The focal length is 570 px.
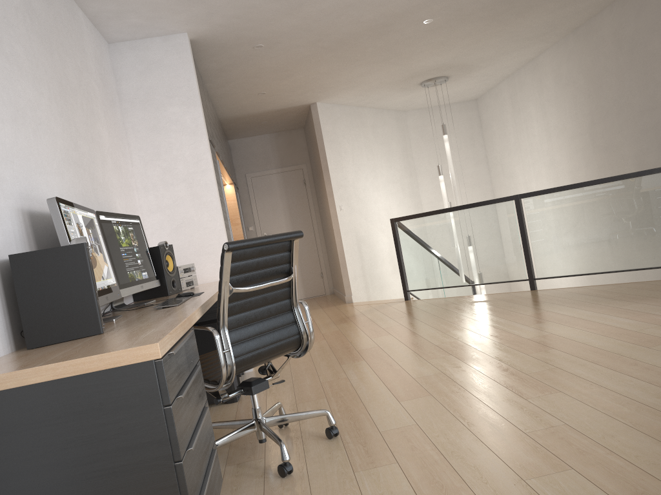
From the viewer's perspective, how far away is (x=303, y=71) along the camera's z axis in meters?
6.05

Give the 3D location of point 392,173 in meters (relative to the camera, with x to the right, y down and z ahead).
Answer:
(0.94, -1.13, 8.76)

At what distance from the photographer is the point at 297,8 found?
4379mm

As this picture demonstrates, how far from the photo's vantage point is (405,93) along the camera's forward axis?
7977mm

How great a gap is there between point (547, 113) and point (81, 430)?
23.2 feet

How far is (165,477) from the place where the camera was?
4.94 ft

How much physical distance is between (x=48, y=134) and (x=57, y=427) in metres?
1.71

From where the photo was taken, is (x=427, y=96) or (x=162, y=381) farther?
(x=427, y=96)

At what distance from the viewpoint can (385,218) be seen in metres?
8.47

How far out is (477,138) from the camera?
943cm

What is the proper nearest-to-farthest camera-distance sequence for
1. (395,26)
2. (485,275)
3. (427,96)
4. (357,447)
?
1. (357,447)
2. (395,26)
3. (485,275)
4. (427,96)

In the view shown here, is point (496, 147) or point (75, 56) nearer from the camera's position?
point (75, 56)

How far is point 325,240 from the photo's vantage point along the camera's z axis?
911 centimetres

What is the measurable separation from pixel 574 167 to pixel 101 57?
5.40 m

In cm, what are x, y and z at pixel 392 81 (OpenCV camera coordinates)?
(78, -209, 720)

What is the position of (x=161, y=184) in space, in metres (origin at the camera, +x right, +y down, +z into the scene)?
(-1.31, -0.49, 4.44)

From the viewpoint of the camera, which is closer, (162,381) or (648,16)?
(162,381)

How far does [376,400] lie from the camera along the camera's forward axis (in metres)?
3.15

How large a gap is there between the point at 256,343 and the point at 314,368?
1.79 metres

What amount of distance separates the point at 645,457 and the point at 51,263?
214 cm

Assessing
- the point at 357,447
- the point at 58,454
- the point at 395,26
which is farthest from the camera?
the point at 395,26

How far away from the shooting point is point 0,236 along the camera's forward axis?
2.03 metres

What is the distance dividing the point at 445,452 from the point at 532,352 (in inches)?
58.4
